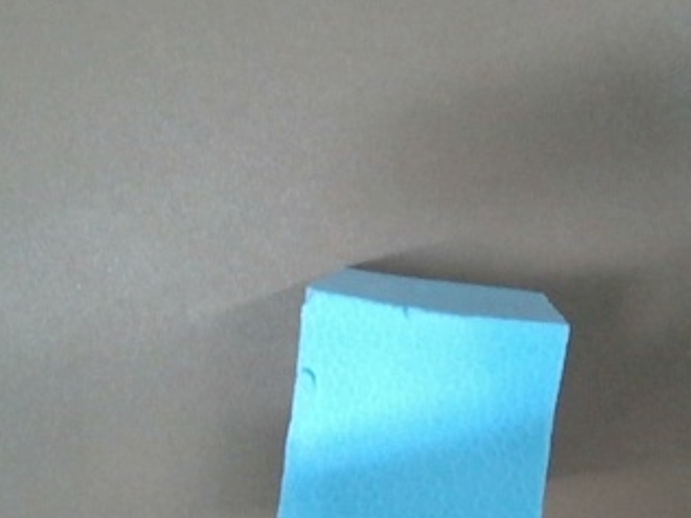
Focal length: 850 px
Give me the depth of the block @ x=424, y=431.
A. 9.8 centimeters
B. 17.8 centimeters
B

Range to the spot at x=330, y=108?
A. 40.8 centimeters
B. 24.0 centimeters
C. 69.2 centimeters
B

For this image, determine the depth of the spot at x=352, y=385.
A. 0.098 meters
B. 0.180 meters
B

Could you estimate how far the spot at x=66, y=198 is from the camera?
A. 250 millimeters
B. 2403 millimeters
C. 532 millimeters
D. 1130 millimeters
A

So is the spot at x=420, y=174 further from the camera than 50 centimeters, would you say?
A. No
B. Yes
A

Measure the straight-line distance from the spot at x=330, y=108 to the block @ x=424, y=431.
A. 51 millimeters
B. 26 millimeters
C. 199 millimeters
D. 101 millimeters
D

